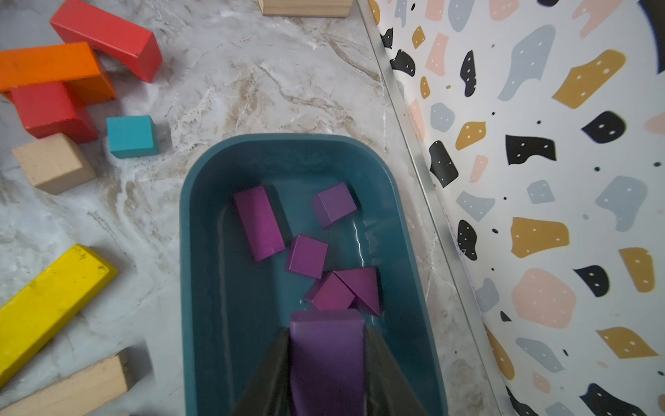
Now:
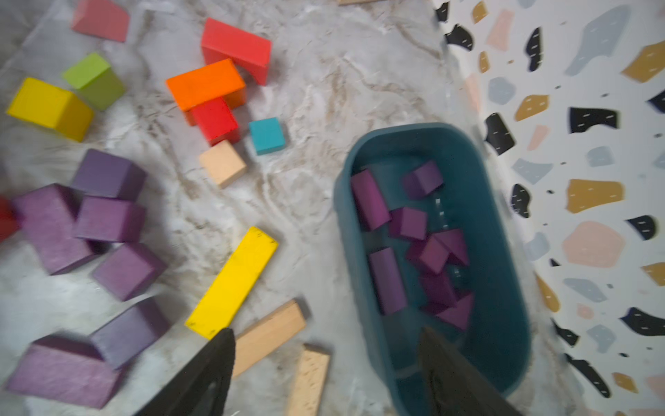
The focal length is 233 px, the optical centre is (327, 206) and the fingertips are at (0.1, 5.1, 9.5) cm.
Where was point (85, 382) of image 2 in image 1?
out of view
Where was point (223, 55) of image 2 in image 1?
[78, 36]
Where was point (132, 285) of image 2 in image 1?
out of view
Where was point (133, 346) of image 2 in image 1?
out of view
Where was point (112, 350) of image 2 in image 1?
out of view
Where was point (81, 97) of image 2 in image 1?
out of view
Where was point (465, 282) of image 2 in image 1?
[381, 334]
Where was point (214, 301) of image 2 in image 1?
out of view
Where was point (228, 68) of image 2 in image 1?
[80, 51]
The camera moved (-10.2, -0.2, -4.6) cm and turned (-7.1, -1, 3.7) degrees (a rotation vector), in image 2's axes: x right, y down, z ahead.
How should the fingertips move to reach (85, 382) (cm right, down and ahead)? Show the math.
Match in image 1: out of view, so can't triangulate
Depth: about 16.4 cm
Right of the camera: about -17.1 cm
Down from the camera: about 11.6 cm
Offset = (right, down, depth) - fingertips = (-17.1, 11.6, 16.4) - (0.1, 5.1, 9.5) = (-17.2, 6.5, 6.9) cm
Would the fingertips close on that exact spot? no
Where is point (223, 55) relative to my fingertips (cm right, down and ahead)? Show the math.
Match in image 1: (78, 36)
Lens distortion: small
With the camera's turn undone = (78, 36) rotated by (7.1, 1, -3.7) degrees = (50, 10)
Shift in x = 50 - 223 = -173 px
Pixels from centre = 50 - 327 = -277 px
Depth = (focal length * move right - pixels from centre * move ahead) / shift = (233 * (-10.2) - (-277) * (-4.6)) / (-173) = (-2376.6 - 1274.2) / (-173) = -3650.8 / (-173) = 21.1 cm
Right of the camera: about -9.5 cm
Down from the camera: about -12.8 cm
Offset = (right, down, depth) - fingertips = (-9.5, -12.8, 21.1) - (0.1, 5.1, 9.5) = (-9.6, -17.9, 11.6) cm
Would the fingertips close on that exact spot? no
